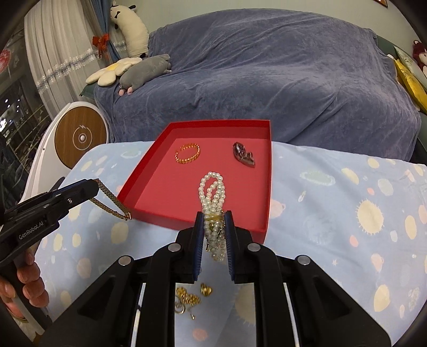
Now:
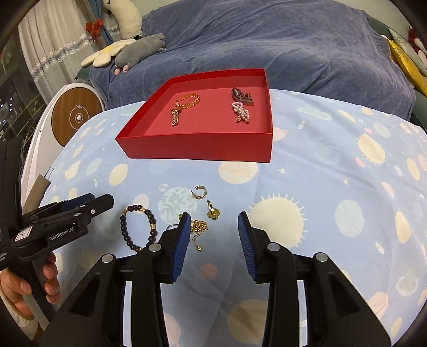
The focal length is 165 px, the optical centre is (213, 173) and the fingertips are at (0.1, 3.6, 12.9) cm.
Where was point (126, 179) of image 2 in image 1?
[127, 240]
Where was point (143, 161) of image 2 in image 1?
[142, 225]
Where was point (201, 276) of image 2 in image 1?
[194, 337]
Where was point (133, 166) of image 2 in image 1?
[133, 228]
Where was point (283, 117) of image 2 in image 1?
[284, 185]
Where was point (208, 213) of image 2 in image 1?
[201, 290]
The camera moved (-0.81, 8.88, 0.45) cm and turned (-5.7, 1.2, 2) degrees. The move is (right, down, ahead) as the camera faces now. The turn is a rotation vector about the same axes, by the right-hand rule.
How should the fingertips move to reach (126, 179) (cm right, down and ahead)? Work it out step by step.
Match in image 1: (127, 240)
Lens distortion: too large to triangulate
Depth ≈ 24.2 cm
Right of the camera ≈ -14.3 cm
Down from the camera ≈ 1.0 cm
From the fingertips = (right, down, depth) − fingertips = (-14.3, 1.0, 24.2) − (0.1, 3.6, 12.9) = (-14.4, -2.6, 11.3) cm
Would the fingertips close on that exact spot? no
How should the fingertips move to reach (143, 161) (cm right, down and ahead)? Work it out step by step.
Match in image 1: (142, 225)
Lens distortion: too large to triangulate
Depth ≈ 25.8 cm
Right of the camera ≈ -11.8 cm
Down from the camera ≈ -2.0 cm
From the fingertips = (right, down, depth) − fingertips = (-11.8, -2.0, 25.8) − (0.1, 3.6, 12.9) = (-11.9, -5.6, 12.9) cm
Would the fingertips close on that exact spot? no
